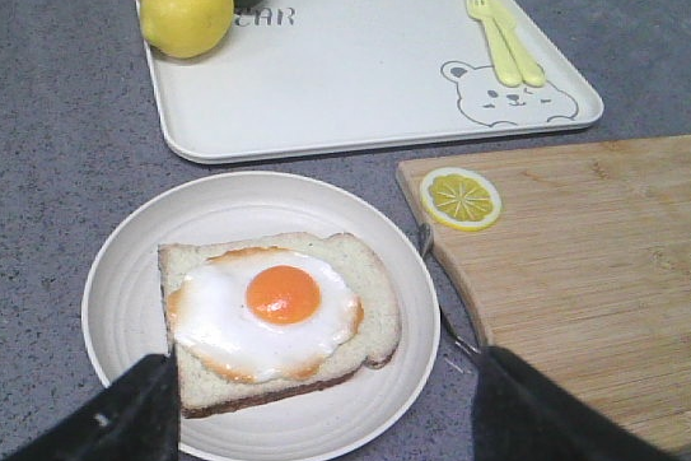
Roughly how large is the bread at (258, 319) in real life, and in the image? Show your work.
Actual size ≈ 13.3 cm
Edge pixels: (166, 333), (396, 300)
Size in pixels = √((396 - 166)² + (333 - 300)²) = 232 px
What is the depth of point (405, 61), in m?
0.573
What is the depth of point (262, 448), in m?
0.313
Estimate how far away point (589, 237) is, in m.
0.435
